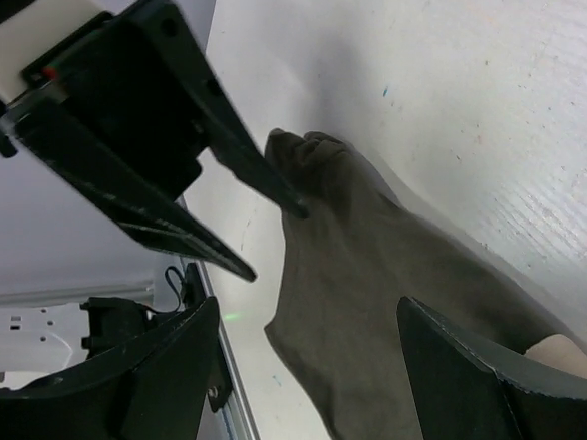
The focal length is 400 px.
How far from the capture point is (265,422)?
0.392m

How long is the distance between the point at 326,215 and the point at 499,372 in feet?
0.683

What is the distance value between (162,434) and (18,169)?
2.116ft

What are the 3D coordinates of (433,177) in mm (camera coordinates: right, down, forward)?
(74, -22, 204)

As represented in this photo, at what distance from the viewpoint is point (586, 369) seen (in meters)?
0.140

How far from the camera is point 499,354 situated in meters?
0.085

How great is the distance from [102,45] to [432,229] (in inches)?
7.06

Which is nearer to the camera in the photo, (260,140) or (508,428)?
(508,428)

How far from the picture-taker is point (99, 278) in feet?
2.673

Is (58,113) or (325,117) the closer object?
(58,113)

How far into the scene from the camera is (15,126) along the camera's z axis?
157 millimetres

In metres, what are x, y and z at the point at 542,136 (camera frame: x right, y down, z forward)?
(0.101, -0.034, 0.155)

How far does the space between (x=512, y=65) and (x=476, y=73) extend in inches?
0.72

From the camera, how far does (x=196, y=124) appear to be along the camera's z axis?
0.225 meters

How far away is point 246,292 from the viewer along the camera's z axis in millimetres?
429

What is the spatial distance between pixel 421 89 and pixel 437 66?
0.014m

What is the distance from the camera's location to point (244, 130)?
0.677 feet

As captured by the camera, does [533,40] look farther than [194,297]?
No

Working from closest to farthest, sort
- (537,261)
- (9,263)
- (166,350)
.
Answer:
1. (166,350)
2. (537,261)
3. (9,263)

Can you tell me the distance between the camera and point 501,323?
167mm

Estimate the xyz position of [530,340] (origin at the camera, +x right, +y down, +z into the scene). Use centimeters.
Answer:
(9.8, 5.0, 15.6)

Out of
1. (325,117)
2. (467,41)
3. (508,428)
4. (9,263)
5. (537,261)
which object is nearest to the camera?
(508,428)

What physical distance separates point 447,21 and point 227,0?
35.0 cm
